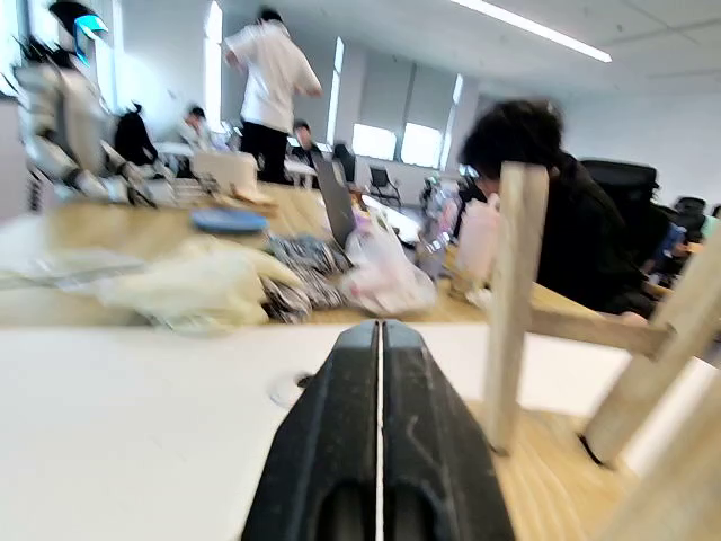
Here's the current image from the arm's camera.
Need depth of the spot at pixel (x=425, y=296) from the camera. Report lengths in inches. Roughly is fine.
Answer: 23
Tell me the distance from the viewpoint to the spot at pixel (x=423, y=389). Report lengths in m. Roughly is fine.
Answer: 0.07
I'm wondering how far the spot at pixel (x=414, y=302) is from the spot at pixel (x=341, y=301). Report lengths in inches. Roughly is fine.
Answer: 5
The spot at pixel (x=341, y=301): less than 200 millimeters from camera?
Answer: no
